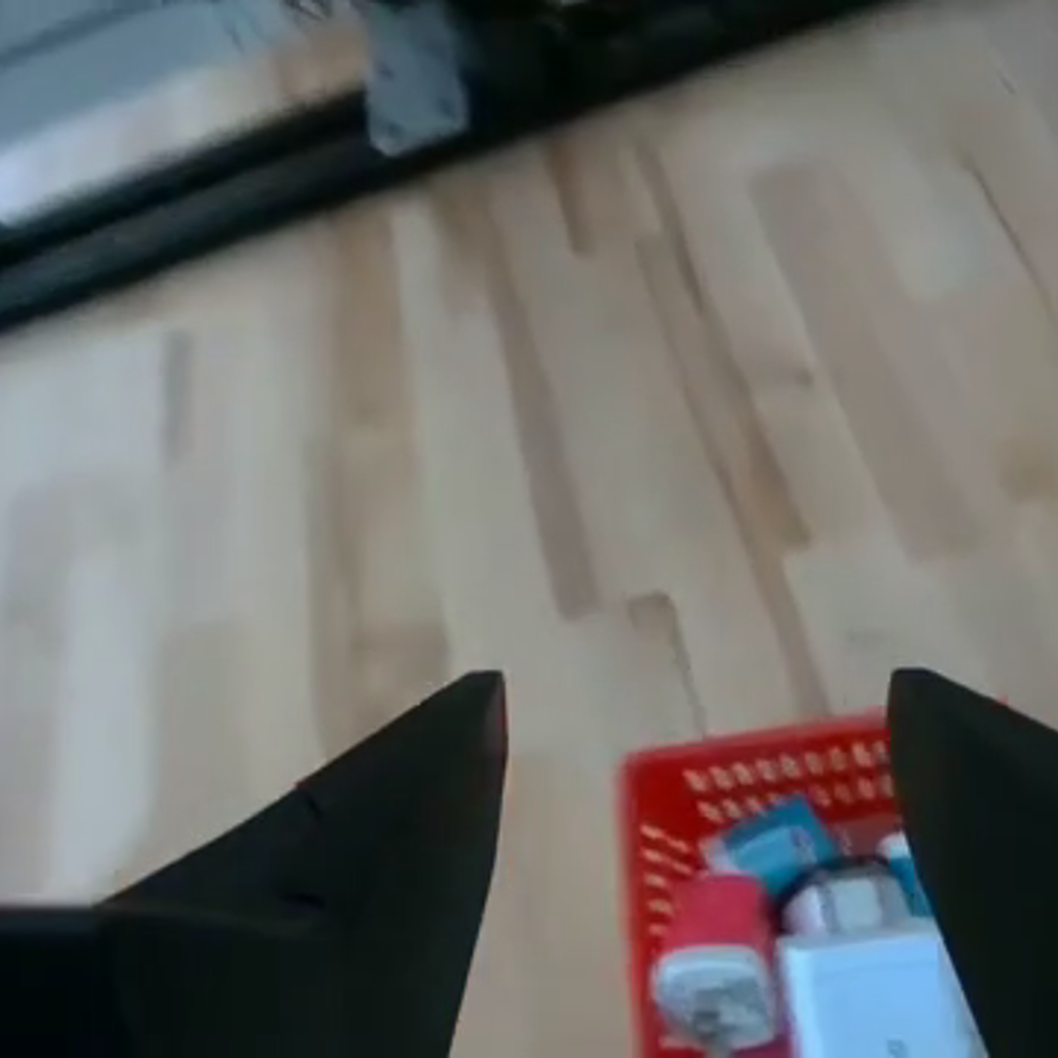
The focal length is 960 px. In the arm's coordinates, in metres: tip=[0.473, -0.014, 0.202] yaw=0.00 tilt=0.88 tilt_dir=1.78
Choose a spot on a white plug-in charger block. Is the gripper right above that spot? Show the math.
White plug-in charger block: pixel (874, 988)
Spot straight below the gripper: (807, 897)
Gap right in the image ≈ 0.014 m
Gap up in the image ≈ -0.023 m
Image right, in the arm's axes = (cos(yaw), sin(yaw)) = (cos(0.00), sin(0.00)) = (1.000, 0.000)
Image up, in the arm's axes = (-sin(yaw), cos(yaw)) = (0.000, 1.000)
Move = gap right × image right + gap up × image up = 0.014 × (1.000, 0.000) + (-0.023) × (0.000, 1.000) = (0.014, -0.023) m
New position = tip + move = (0.473, -0.014) + (0.014, -0.023) = (0.487, -0.037) m
Distance to move = √(0.014² + (-0.023)²) = 0.027 m
Lined up (within 0.02 m)? 0.027 ≥ 0.02, so no
